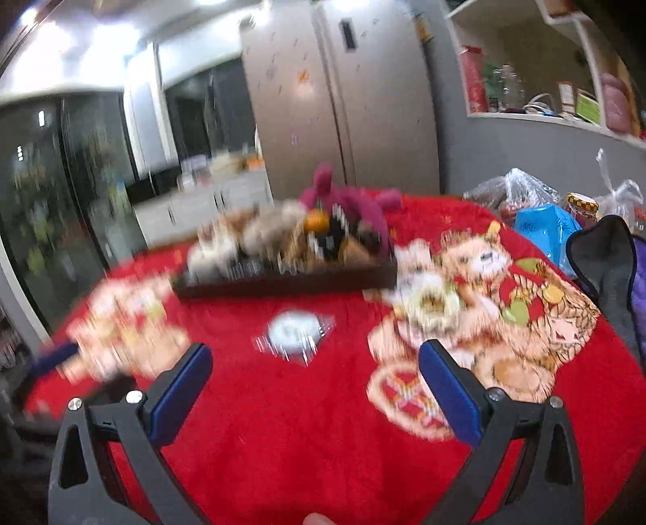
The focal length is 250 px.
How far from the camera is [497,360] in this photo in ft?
0.53

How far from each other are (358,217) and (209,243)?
9.71 inches

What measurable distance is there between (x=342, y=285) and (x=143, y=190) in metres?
2.06

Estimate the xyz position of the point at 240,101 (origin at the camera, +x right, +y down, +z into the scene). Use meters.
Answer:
(-0.643, -1.417, 1.665)

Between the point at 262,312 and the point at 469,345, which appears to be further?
the point at 262,312

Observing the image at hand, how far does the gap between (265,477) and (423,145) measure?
133.2 centimetres

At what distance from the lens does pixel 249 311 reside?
11.75 inches

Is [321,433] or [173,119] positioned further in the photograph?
[173,119]

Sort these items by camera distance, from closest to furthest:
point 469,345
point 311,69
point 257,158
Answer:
point 469,345, point 311,69, point 257,158

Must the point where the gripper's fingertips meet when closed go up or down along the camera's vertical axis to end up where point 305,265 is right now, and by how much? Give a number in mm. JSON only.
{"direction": "up", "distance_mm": 43}

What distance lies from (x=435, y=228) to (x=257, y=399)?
366 millimetres

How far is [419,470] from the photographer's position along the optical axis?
110mm

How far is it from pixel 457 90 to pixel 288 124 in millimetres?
821

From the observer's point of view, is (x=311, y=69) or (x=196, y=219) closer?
(x=311, y=69)

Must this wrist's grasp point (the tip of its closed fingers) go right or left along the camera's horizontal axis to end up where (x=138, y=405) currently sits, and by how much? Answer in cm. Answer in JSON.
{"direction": "left", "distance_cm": 6.0}

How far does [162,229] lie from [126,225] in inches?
18.75

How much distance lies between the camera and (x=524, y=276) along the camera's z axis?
0.731ft

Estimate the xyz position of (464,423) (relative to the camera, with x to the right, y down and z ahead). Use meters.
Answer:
(0.050, 0.051, 0.060)

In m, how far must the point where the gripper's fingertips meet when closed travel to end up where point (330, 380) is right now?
0.09

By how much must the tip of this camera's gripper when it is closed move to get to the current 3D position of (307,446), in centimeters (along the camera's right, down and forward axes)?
(-0.8, 8.9, 1.5)

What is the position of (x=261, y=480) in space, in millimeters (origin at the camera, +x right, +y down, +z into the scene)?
(-38, 145, 122)

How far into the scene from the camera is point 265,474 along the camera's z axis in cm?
12.6

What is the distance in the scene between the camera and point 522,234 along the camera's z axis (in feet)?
0.95

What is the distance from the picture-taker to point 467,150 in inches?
34.38

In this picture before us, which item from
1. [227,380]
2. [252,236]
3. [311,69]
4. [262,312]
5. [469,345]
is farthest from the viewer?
[311,69]

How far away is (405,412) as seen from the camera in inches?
6.02

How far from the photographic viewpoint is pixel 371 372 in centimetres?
19.3
